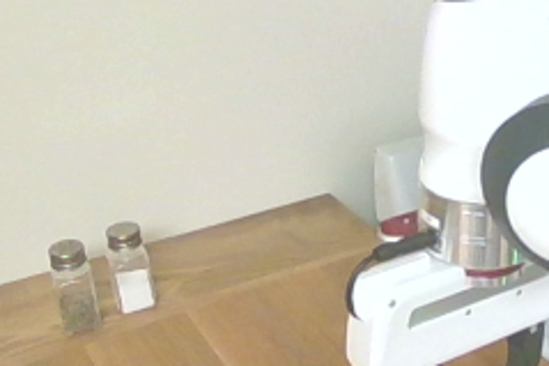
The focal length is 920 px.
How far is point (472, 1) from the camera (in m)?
0.53
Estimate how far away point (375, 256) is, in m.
0.57
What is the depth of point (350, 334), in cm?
60.4
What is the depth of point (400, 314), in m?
0.58
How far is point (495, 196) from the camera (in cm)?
47.3
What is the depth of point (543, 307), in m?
0.66
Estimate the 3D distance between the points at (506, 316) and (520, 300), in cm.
1.5
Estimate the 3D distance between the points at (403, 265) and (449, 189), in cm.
5.9
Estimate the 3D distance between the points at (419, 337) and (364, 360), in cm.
3.9
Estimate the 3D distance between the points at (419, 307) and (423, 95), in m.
0.14
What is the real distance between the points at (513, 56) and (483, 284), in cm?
16.9
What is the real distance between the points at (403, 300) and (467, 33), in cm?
17.2
